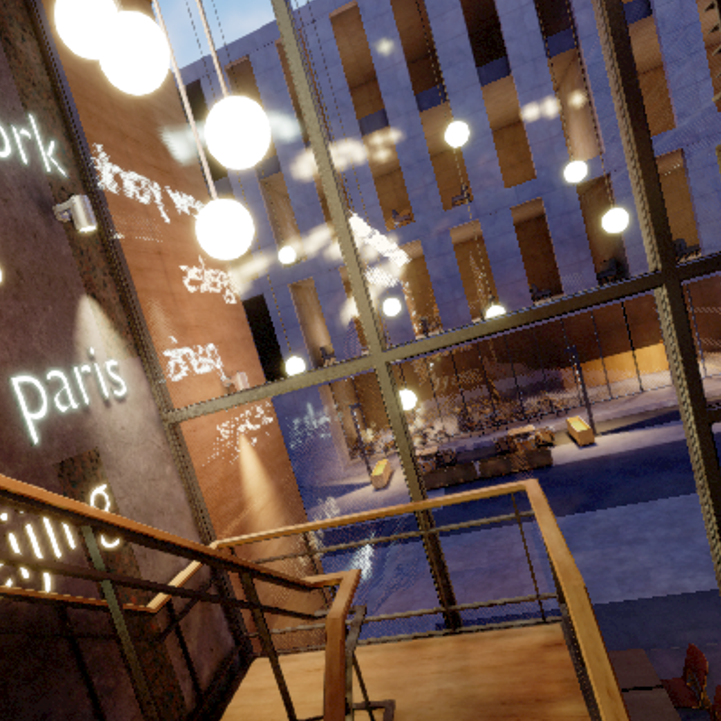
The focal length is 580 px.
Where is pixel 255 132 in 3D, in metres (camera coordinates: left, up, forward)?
(0.31, 0.65, 1.73)

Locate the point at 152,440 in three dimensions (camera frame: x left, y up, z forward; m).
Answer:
(1.79, -0.68, 4.71)

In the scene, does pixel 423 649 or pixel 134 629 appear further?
pixel 423 649

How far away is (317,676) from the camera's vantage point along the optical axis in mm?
4432

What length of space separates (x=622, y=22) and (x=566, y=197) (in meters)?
17.3

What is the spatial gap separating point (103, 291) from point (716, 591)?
9585 mm

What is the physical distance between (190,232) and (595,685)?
6.03m

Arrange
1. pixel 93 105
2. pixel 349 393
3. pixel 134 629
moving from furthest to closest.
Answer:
pixel 349 393
pixel 93 105
pixel 134 629

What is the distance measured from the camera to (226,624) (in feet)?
16.4

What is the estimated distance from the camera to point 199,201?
739 cm

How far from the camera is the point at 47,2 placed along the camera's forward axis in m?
5.17

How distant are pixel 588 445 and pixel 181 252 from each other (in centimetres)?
1533

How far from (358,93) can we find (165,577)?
27.3m

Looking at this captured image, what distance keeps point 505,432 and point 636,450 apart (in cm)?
565

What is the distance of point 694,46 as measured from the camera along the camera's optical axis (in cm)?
1972

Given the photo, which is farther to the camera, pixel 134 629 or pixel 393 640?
pixel 393 640

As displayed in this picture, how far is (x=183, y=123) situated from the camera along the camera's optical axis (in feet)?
24.9

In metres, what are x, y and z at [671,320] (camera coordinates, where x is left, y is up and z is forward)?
(-2.06, 0.23, 4.32)

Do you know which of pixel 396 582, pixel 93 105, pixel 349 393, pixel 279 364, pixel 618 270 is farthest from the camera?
pixel 279 364

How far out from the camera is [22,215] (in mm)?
3947

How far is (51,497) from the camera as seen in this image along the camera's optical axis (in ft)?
5.24

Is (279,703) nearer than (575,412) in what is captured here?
Yes

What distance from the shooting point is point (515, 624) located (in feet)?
15.0
